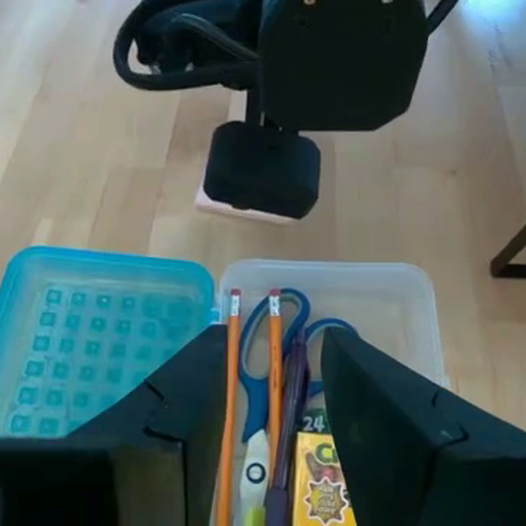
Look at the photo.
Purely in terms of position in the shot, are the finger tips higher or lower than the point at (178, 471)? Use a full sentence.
In the shot, the finger tips appear higher than the point at (178, 471).
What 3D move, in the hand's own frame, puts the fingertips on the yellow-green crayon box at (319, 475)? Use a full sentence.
In gripper coordinates, the offset from the fingertips to the yellow-green crayon box at (319, 475) is 34 mm to the right, 129 mm down and 97 mm forward.
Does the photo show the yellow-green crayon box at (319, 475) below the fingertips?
Yes.
